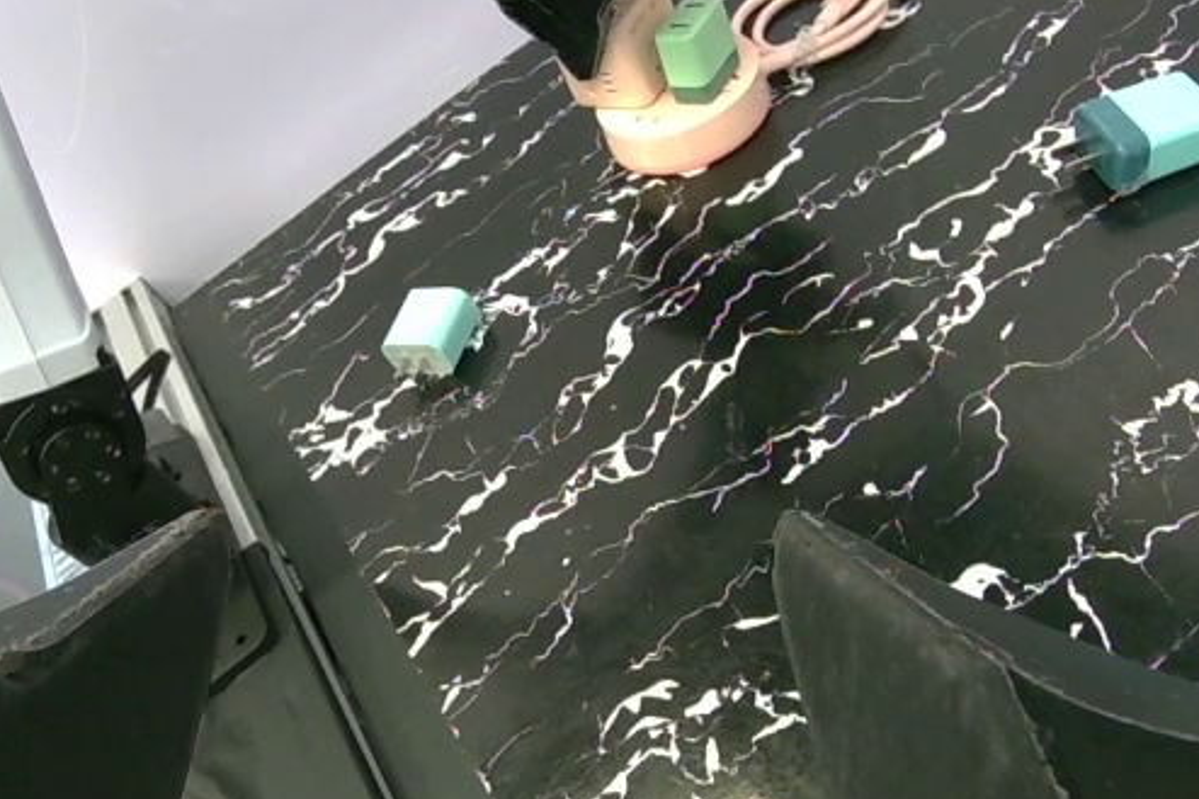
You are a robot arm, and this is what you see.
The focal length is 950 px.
Judging by the image, how wide do you think the green plug at (697, 40) is? I need it in cm.
Answer: 4cm
